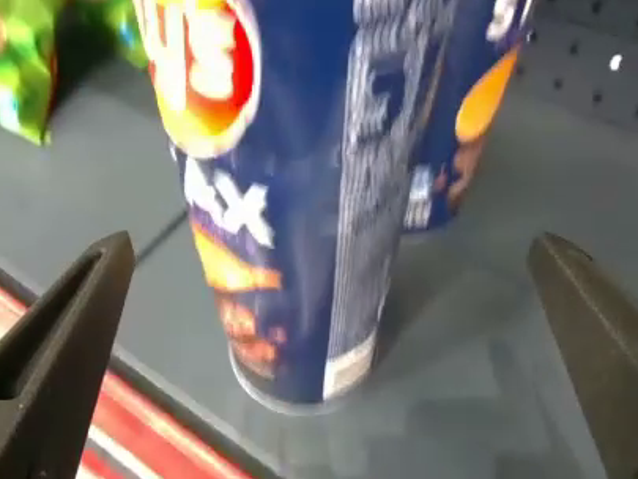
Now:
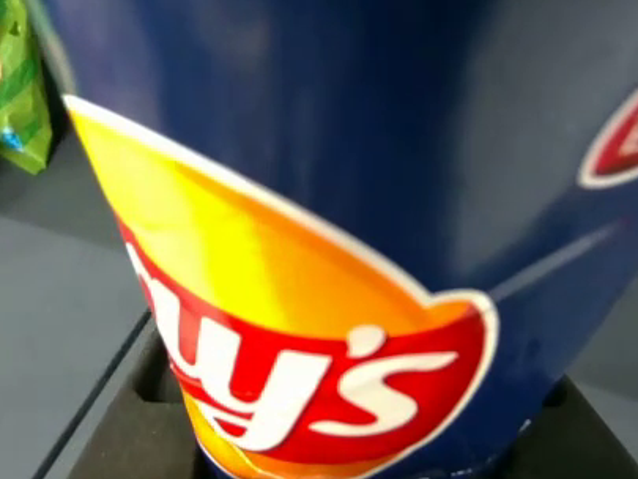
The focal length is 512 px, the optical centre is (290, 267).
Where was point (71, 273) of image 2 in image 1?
[156, 151]
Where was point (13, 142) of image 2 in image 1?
[127, 38]
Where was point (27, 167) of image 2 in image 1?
[136, 63]
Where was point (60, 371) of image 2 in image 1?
[134, 223]
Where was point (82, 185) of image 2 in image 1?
hidden
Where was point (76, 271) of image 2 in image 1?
[160, 151]
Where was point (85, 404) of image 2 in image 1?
[149, 251]
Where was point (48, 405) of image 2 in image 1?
hidden
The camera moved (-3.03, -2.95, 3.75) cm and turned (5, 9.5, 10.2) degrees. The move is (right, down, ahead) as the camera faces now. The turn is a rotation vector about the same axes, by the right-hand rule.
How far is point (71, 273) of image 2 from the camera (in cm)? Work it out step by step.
In image 1: (156, 151)
Lens distortion: small
Corrected for the turn = (156, 151) rotated by (-5, -9.5, -10.2) degrees = (47, 226)
Disparity in y = 226 - 273 = -47 px
Pixels from centre = 226 - 267 = -41 px
Depth = (focal length * move down - pixels from centre * move ahead) / disparity = (512 * (-2.95) - (-41) * 3.75) / (-47) = (-1510.4 - (-153.75)) / (-47) = -1356.65 / (-47) = 28.9 cm
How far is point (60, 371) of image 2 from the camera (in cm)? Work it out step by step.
In image 1: (134, 223)
Lens distortion: small
Corrected for the turn = (134, 223) rotated by (-5, -9.5, -10.2) degrees = (34, 304)
Disparity in y = 304 - 371 = -67 px
Pixels from centre = 304 - 267 = 37 px
Depth = (focal length * move down - pixels from centre * move ahead) / disparity = (512 * (-2.95) - 37 * 3.75) / (-67) = (-1510.4 - 138.75) / (-67) = -1649.15 / (-67) = 24.6 cm
